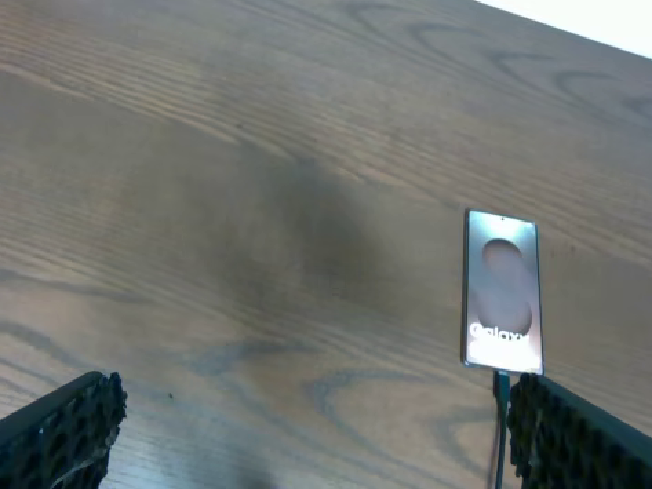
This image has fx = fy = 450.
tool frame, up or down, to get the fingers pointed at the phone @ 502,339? Down
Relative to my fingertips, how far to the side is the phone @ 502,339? 17.3 cm to the right
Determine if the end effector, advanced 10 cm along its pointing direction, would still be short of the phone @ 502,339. Yep
